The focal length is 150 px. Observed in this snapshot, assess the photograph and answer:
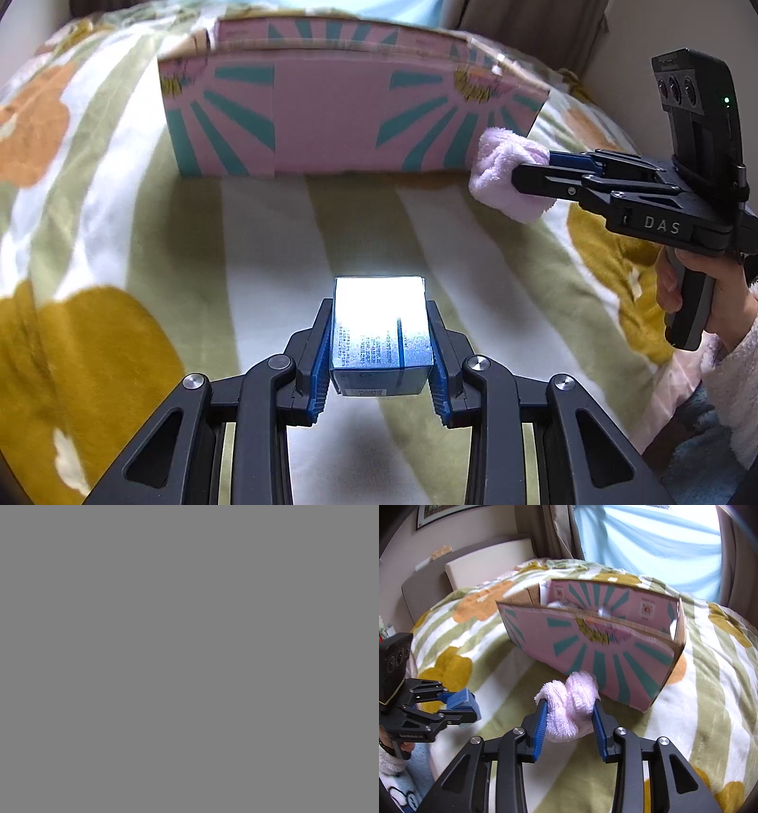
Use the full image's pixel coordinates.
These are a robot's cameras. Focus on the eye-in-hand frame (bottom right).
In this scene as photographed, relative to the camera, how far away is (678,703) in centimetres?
15.2

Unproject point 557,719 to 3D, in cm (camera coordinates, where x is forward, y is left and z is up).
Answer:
(10.6, 0.9, -4.0)

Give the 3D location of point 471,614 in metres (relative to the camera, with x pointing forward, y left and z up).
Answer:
(0.433, 0.370, 0.200)

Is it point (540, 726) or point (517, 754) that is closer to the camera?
point (517, 754)

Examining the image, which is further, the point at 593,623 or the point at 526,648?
the point at 526,648

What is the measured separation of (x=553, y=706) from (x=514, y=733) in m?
0.04

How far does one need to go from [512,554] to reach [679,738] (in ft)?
3.84

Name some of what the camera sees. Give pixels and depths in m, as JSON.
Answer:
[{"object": "fluffy pink cloth", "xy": [571, 706], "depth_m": 0.110}]

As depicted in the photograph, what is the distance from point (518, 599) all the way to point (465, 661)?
0.19 m

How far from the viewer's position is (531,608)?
178 mm

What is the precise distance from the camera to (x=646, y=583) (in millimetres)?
504

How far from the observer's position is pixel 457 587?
1.753ft

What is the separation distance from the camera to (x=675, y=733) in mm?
126

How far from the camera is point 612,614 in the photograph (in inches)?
11.10

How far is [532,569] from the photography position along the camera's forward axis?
23.77 inches

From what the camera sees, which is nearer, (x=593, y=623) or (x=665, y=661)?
(x=665, y=661)

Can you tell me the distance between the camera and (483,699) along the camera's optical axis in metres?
0.22

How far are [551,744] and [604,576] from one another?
2.305 ft
